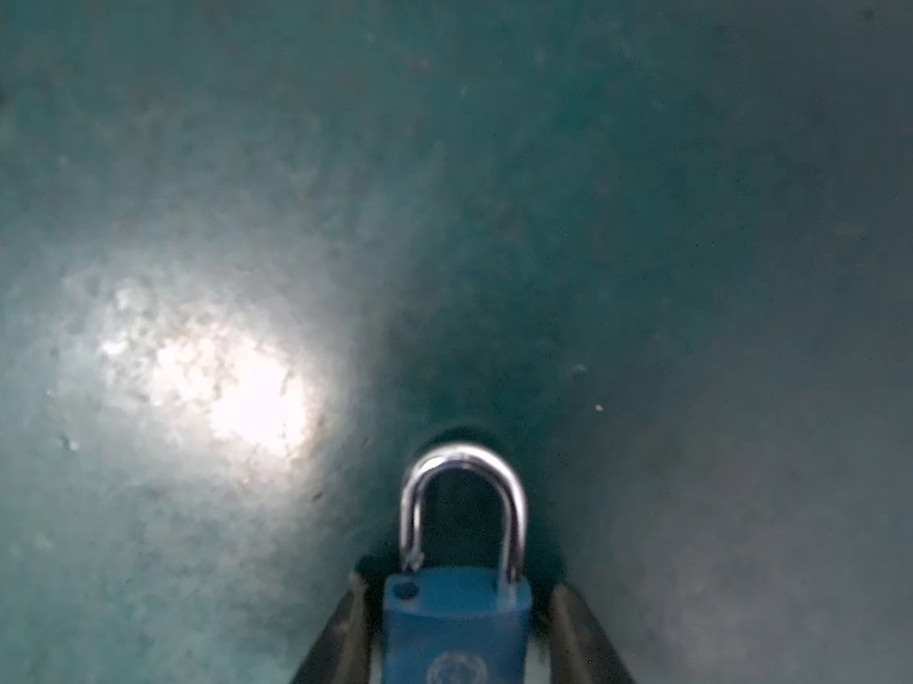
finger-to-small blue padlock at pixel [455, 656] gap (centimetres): 1.0
